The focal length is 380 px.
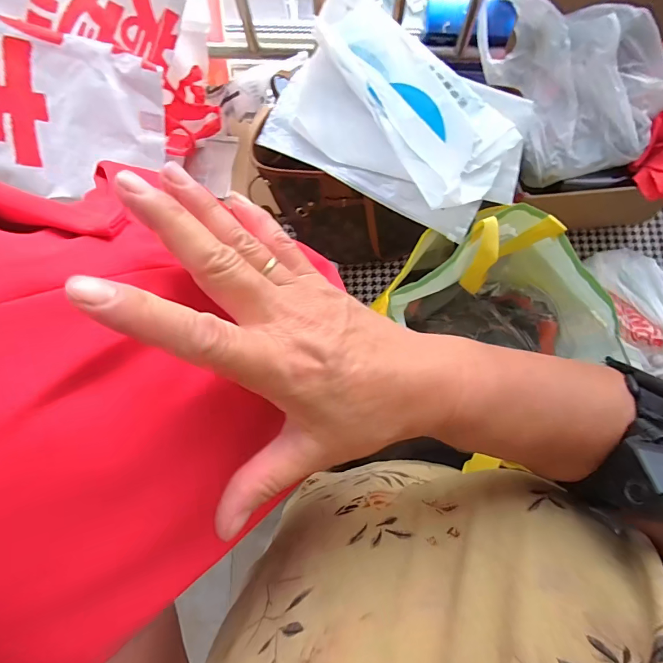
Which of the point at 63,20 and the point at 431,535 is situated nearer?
the point at 431,535

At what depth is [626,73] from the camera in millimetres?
550

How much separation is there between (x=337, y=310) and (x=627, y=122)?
0.673 m

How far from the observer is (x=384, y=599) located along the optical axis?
0.198 meters

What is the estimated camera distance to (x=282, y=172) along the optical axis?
518mm

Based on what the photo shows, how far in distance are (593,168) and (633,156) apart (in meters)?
0.064

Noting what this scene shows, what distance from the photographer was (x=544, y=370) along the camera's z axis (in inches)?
8.11

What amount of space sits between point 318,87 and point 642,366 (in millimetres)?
679

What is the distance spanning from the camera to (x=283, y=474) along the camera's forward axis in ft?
0.560

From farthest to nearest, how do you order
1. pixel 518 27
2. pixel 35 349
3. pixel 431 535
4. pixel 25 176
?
pixel 518 27 → pixel 25 176 → pixel 431 535 → pixel 35 349

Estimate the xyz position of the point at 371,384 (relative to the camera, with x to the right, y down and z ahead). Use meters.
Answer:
(0.019, 0.024, 0.170)

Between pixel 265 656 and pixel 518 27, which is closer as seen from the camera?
pixel 265 656

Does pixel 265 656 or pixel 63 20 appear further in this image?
pixel 63 20

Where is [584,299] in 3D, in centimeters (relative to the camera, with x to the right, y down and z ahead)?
(31.8, -4.0, 45.3)

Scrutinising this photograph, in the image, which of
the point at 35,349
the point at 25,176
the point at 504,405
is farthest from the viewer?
the point at 25,176

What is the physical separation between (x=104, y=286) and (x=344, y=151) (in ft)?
1.484

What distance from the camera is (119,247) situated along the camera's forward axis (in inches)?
6.65

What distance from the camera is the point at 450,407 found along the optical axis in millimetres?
182

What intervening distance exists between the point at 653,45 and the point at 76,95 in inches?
33.41

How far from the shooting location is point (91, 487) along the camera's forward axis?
6.09 inches

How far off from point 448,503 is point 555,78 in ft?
2.132

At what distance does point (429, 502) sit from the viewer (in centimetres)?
25.3

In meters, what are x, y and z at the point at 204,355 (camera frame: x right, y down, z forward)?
(-0.046, 0.009, 0.140)
